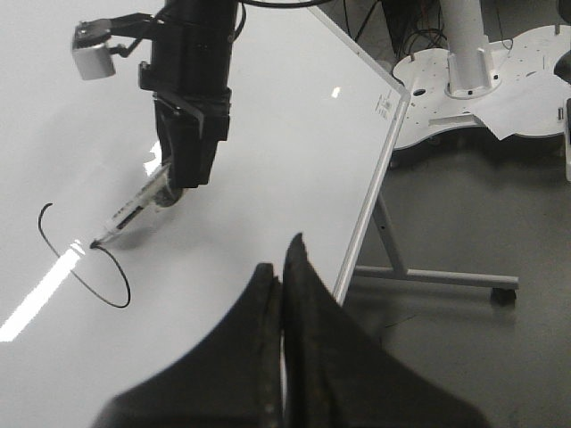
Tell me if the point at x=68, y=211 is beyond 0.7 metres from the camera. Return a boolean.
False
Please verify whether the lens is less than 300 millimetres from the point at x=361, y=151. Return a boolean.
False
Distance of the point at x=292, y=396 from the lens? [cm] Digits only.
9.0
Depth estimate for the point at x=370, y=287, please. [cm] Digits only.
145.1
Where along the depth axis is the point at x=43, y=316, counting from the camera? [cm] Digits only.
36.4
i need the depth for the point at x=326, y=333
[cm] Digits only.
8.2
